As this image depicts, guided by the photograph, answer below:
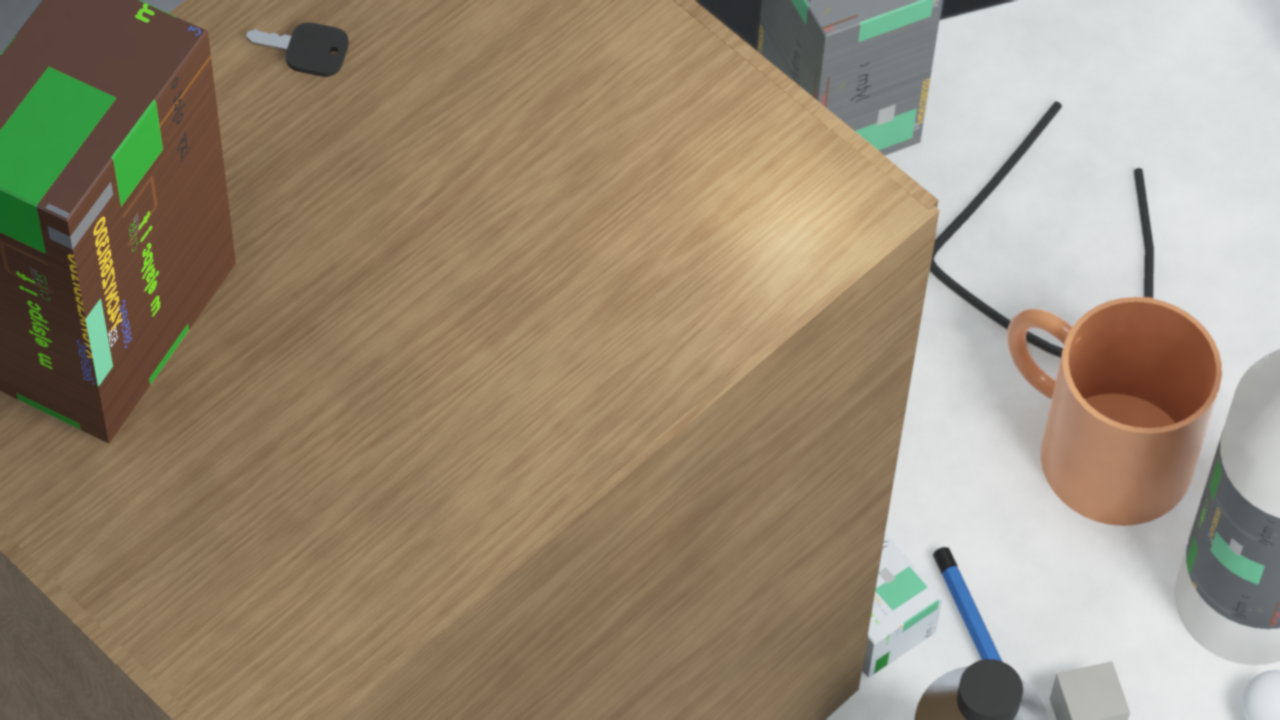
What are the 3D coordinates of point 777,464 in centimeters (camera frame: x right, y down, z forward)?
(5.8, 4.4, 158.5)

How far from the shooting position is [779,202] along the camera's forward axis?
1530 mm

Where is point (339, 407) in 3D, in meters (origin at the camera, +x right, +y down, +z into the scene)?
(-0.118, 0.019, 1.474)

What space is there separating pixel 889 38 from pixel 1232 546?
1.103ft

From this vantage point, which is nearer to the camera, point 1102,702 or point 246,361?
point 246,361

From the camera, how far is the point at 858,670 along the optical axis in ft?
6.16

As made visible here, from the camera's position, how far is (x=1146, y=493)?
192.7 centimetres

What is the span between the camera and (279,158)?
153.5 centimetres

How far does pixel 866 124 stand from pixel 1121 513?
259 millimetres

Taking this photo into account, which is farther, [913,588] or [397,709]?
[913,588]

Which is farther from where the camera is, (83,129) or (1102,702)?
(1102,702)

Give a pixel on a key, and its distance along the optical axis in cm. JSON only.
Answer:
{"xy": [308, 47], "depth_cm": 156.1}

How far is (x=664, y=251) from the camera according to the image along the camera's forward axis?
151.6 cm

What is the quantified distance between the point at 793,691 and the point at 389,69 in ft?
1.38

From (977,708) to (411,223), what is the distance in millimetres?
402

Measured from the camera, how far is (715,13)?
129.99 inches

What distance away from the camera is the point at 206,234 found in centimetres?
146.2

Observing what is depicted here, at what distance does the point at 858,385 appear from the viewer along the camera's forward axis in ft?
5.24
